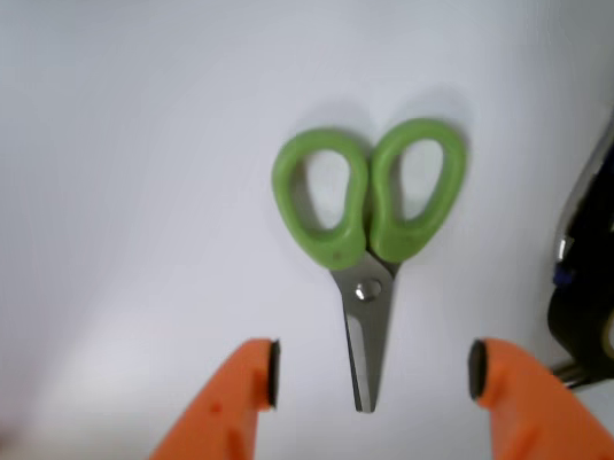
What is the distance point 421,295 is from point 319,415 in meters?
0.068

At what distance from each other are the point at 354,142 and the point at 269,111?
0.023m

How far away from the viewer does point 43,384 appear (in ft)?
0.424

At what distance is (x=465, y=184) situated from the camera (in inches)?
4.75

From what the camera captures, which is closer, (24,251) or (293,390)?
(24,251)

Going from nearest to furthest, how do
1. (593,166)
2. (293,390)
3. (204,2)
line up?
(204,2) < (593,166) < (293,390)

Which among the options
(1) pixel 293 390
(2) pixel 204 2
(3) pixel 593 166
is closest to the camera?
(2) pixel 204 2

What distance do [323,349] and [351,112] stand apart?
0.273 feet

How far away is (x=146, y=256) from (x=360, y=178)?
66 mm

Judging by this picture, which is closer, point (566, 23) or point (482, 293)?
point (566, 23)

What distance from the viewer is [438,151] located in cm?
11.4

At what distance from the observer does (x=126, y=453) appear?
150 mm

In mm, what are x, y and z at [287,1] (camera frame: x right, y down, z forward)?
(-4, -52, 93)

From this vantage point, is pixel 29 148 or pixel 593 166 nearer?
pixel 29 148

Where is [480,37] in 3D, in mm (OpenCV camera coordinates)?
(44, -49, 103)

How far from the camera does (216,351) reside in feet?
0.441

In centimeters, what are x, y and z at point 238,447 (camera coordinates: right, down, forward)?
(-1.3, 4.0, 6.9)

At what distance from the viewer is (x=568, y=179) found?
0.126m

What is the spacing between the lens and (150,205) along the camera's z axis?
4.25 inches

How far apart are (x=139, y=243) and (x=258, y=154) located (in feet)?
0.141

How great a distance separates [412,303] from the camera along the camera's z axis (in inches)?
5.44

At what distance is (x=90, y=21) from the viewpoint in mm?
88

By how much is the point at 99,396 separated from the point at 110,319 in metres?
0.035
